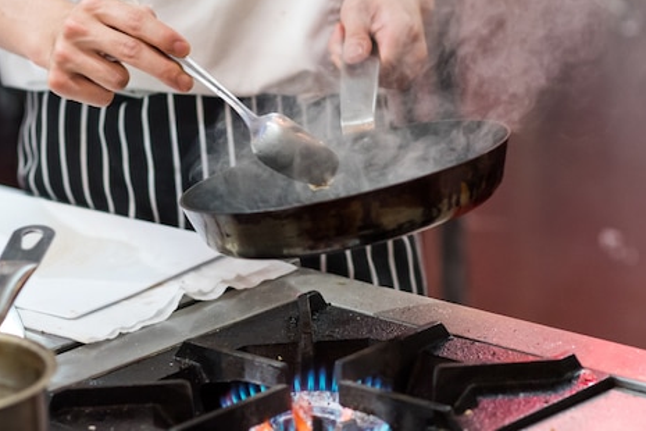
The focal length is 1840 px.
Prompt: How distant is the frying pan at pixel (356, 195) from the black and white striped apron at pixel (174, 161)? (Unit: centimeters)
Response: 42 cm.

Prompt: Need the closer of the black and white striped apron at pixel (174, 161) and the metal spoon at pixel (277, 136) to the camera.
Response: The metal spoon.

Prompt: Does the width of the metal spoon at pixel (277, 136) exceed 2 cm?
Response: Yes.

